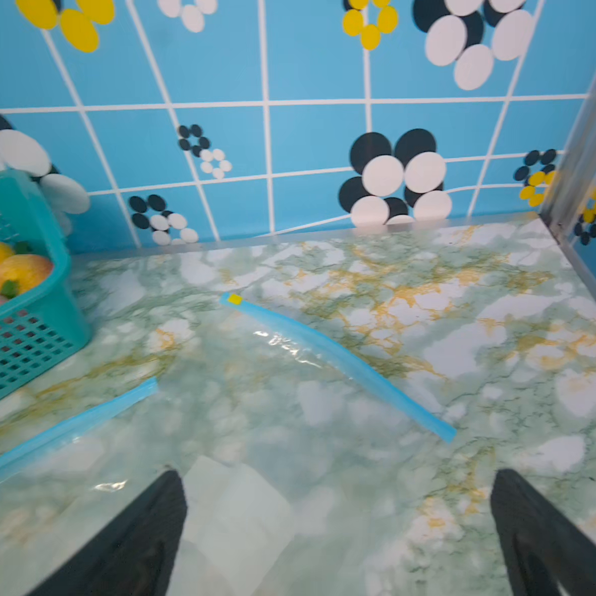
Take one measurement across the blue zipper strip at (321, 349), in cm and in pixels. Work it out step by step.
Actual size ≈ 27.7 cm
Edge pixels: (232, 294), (455, 432)
Size in the image = √((455 - 232)² + (432 - 294)²) = 262 px
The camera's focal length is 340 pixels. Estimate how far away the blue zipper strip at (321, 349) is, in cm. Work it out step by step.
Depth = focal length · actual size / size in the image = 340 · 27.7 / 262 = 35.9 cm
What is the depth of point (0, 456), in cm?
29.1
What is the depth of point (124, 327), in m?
0.391
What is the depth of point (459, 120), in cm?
40.9
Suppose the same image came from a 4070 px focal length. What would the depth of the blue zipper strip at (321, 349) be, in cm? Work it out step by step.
Depth = focal length · actual size / size in the image = 4070 · 27.7 / 262 = 430.3 cm
